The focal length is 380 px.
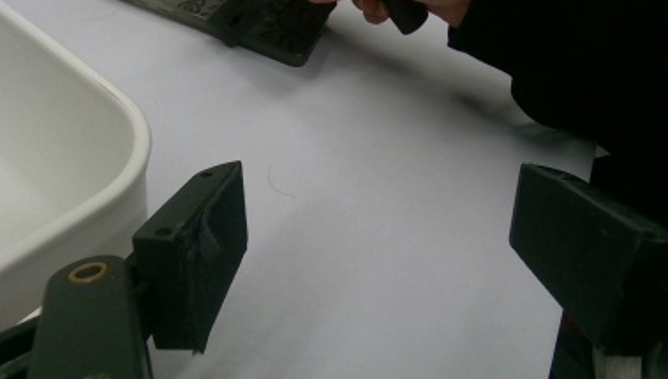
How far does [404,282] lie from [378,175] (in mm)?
68

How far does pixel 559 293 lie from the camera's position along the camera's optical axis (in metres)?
0.087

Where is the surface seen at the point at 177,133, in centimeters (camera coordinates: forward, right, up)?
(20.8, -8.5, 3.1)

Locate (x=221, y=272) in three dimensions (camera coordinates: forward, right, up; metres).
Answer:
(0.082, -0.024, -0.018)

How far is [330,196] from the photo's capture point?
0.211 meters

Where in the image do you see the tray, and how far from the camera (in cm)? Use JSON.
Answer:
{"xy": [73, 145], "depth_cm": 11.3}

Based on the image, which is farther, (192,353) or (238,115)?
(238,115)

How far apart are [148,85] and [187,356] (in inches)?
6.17

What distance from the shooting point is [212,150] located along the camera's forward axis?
0.681 feet

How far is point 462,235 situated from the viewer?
220 millimetres

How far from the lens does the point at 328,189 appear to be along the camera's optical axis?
0.213 m

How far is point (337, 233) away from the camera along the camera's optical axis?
19.7 centimetres

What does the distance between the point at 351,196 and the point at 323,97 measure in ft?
0.271

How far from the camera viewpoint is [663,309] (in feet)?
0.221

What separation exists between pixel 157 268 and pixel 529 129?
31.2 cm

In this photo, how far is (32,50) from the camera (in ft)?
0.311

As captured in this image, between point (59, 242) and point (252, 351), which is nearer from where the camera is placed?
point (59, 242)
